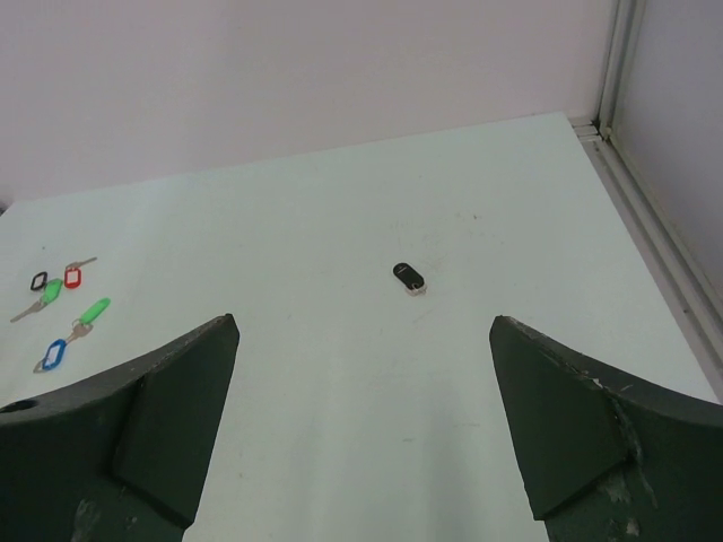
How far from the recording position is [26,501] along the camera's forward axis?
61mm

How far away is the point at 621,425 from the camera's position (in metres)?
0.073

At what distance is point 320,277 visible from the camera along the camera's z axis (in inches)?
22.66

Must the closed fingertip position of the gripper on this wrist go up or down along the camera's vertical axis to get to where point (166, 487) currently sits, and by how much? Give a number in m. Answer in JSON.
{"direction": "down", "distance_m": 0.031}

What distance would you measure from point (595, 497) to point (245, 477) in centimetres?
40.0

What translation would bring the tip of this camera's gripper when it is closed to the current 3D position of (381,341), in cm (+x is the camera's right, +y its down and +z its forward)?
(1.7, 5.8, 33.8)

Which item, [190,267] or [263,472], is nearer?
[263,472]

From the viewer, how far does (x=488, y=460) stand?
382 millimetres

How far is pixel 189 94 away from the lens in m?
0.726

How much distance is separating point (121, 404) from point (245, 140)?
0.771 m

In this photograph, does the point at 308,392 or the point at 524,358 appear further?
the point at 308,392

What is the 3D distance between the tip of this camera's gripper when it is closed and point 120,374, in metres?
0.076

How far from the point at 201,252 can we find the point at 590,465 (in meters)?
0.656

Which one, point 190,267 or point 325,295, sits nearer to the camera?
point 325,295

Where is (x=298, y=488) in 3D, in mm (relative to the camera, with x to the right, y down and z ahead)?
(-62, 195, 399)

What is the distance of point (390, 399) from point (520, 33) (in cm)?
54.8

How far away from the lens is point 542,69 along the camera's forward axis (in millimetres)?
669

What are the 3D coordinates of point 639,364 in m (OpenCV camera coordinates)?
(0.256, 0.085, 0.410)

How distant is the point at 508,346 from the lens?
0.131 m

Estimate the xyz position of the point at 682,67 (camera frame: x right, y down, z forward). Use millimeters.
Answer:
(367, -240, 507)

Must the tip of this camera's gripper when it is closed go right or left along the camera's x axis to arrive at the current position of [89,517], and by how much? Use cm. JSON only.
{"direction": "left", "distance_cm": 4.6}

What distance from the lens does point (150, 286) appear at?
0.637 m

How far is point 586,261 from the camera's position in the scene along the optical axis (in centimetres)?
50.2

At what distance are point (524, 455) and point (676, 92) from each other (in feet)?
1.927

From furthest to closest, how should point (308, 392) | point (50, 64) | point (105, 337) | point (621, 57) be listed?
1. point (50, 64)
2. point (621, 57)
3. point (105, 337)
4. point (308, 392)

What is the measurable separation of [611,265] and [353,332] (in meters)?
0.299

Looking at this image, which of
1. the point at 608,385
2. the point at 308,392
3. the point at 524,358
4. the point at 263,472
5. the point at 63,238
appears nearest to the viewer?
the point at 608,385
